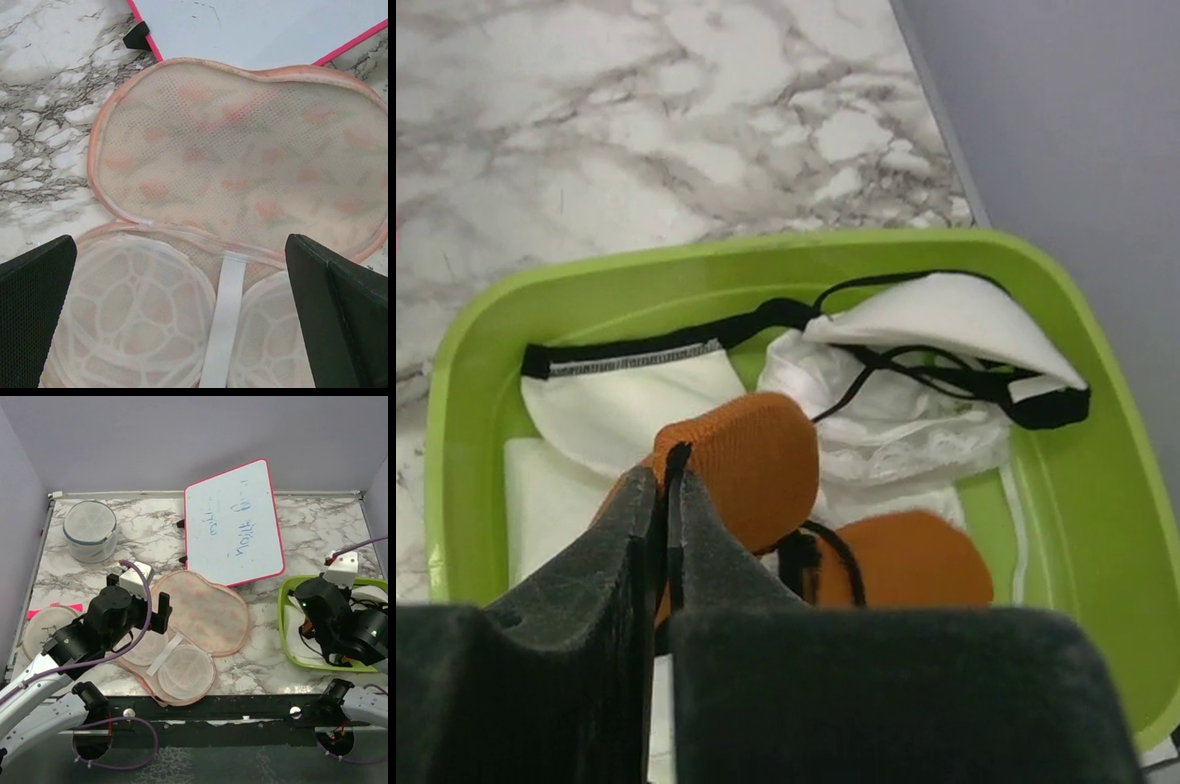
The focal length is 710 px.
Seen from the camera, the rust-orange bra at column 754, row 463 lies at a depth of 16 centimetres.
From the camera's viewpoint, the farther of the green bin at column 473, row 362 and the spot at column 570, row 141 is the spot at column 570, row 141.
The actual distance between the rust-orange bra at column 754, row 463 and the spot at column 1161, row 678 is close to 30 centimetres.
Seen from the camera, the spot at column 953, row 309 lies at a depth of 37 centimetres.
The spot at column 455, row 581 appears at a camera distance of 29 centimetres.
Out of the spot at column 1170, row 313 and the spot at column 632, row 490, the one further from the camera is the spot at column 1170, row 313.
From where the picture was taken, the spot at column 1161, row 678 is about 36 centimetres away.
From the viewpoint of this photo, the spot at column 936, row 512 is 41 centimetres away.
